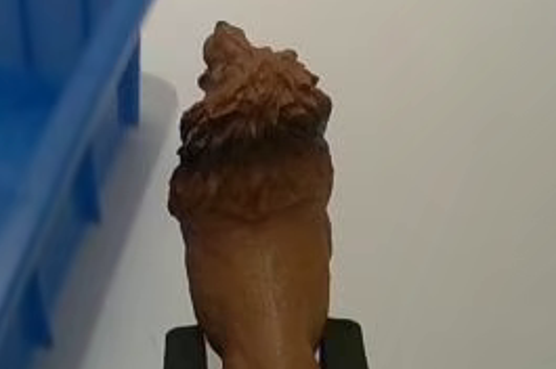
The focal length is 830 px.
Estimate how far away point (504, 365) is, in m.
0.261
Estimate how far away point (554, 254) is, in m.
0.293
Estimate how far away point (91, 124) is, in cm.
21.7
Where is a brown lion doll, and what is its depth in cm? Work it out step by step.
Pixel: (254, 212)
Opposite edges: (187, 270), (330, 270)
Size in pixels = 330 - 187 = 143 px
True size ≈ 2.8 cm
Distance from the camera = focal length * true size / size in pixels = 830 * 2.8 / 143 = 16.3 cm
